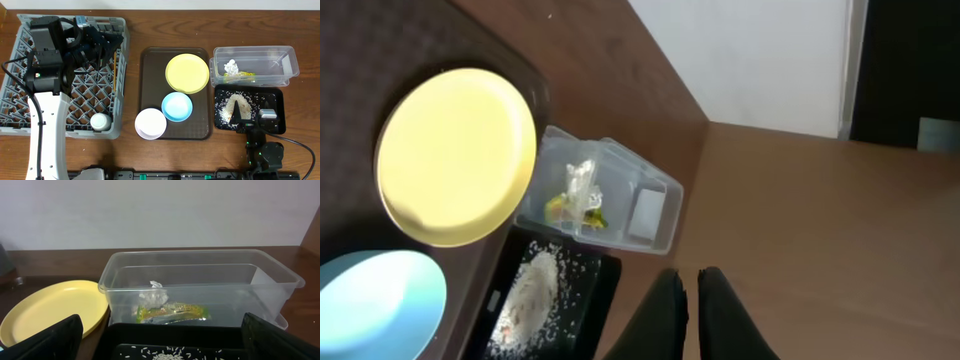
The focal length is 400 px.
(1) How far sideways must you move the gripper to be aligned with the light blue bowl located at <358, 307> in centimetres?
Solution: left: 28.7 cm
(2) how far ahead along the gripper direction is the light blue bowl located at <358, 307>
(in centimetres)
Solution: ~18.2 cm
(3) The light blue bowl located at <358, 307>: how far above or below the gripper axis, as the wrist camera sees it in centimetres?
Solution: down: 21.1 cm
